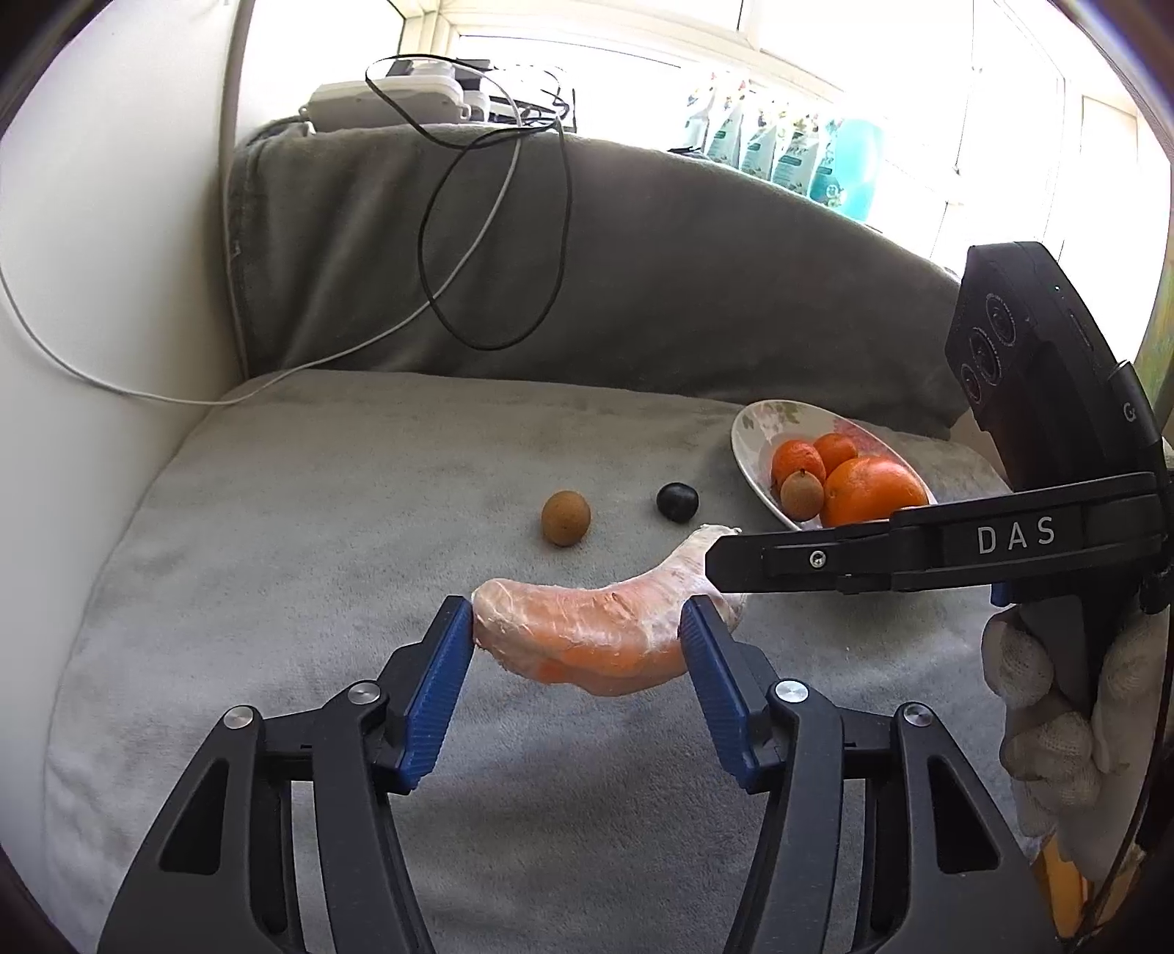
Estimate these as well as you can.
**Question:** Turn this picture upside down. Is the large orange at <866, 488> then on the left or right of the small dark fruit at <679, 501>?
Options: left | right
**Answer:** left

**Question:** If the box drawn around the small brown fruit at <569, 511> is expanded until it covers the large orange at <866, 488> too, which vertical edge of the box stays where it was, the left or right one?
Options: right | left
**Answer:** left

